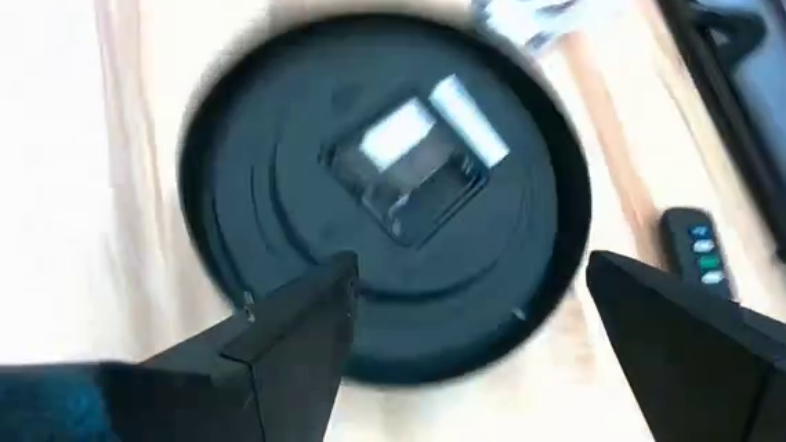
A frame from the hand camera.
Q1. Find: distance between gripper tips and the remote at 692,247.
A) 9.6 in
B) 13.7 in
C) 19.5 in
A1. A) 9.6 in

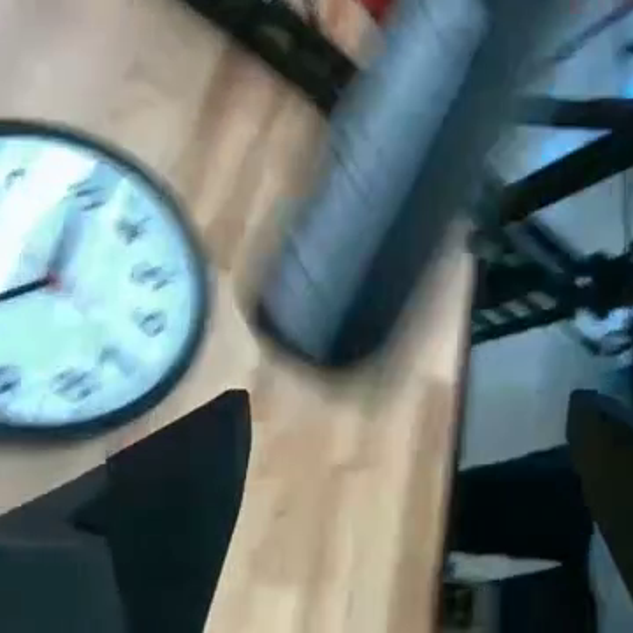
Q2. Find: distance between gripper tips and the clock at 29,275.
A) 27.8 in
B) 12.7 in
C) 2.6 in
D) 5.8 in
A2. B) 12.7 in

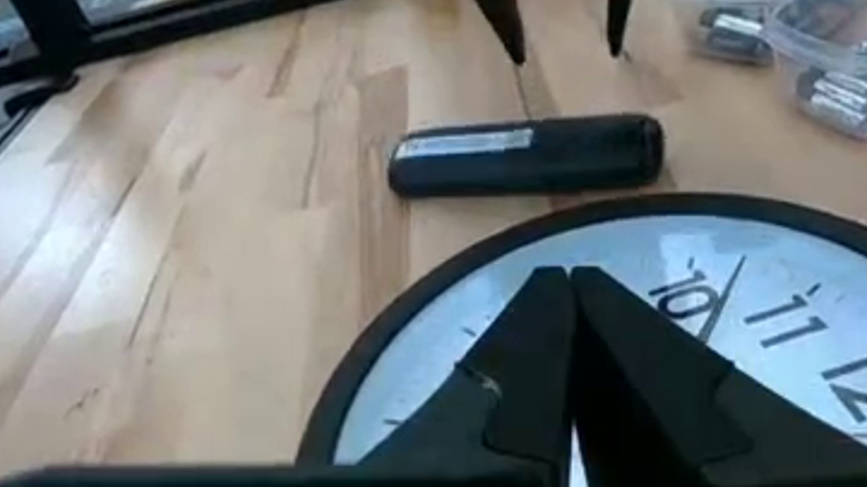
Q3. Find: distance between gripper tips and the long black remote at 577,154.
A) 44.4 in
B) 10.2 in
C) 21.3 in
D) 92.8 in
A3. B) 10.2 in

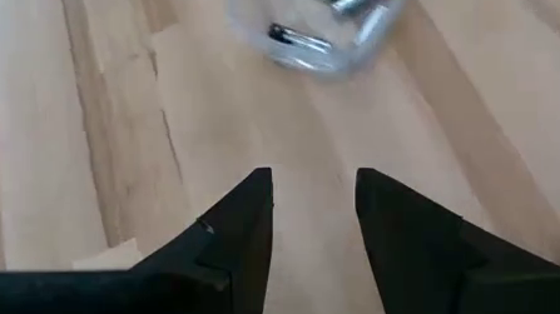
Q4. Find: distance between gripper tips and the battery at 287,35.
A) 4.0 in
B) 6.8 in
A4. B) 6.8 in

